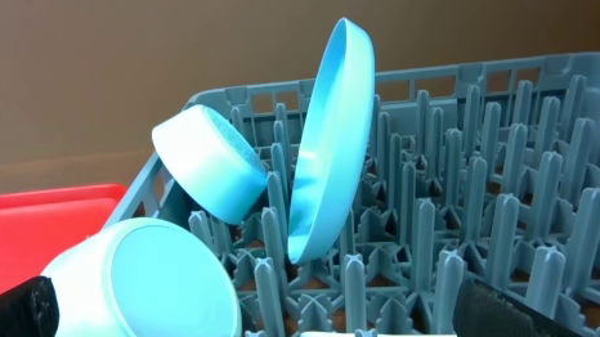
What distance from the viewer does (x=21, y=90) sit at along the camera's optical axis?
57.6cm

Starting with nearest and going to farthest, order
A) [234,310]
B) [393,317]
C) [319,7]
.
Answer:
1. [234,310]
2. [393,317]
3. [319,7]

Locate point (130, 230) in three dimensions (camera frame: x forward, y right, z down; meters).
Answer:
(0.222, -0.093, 0.034)

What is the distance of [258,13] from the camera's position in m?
0.55

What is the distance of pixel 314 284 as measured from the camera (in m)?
0.34

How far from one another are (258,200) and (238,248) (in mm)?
48

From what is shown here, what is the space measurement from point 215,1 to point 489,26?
374mm

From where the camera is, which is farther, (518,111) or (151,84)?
(151,84)

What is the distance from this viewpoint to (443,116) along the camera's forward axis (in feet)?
1.72

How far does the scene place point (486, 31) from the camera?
1.930 feet

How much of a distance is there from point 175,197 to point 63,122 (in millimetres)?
349

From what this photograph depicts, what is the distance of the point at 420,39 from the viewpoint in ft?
1.93

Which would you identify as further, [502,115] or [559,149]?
[502,115]

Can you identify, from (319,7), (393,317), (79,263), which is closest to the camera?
(79,263)

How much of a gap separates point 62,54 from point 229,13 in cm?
25.0

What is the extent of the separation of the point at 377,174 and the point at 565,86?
0.25 metres

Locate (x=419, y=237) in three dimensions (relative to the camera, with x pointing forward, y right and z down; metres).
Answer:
(0.304, 0.082, 0.047)

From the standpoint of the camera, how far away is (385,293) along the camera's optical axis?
0.33 m

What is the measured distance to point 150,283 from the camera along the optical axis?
8.55 inches

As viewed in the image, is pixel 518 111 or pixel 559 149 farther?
pixel 518 111

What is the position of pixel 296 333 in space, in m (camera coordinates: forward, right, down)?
(0.292, -0.003, 0.113)

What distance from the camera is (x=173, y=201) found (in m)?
0.38

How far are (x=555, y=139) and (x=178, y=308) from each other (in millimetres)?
419
